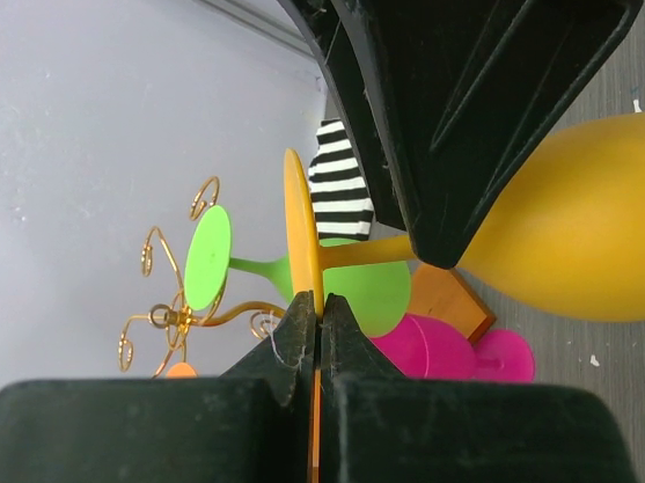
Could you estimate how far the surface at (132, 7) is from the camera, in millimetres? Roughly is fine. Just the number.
739
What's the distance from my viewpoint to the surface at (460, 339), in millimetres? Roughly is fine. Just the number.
406
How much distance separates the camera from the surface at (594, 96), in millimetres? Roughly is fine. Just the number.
464
